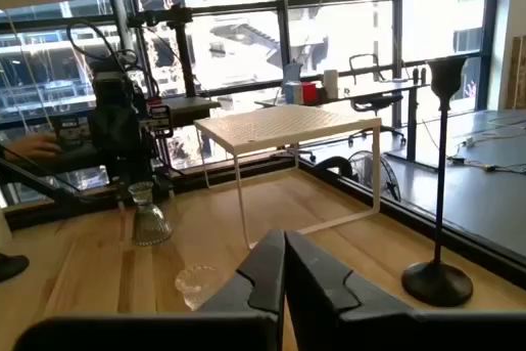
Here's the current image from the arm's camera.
How much more must the gripper move forward for its fingers to be level with the stand @ (437, 282) in mm? Number only. -> 192
In this wrist-cam shot, is the stand @ (437, 282) on the left or the right side of the fingers? -> right
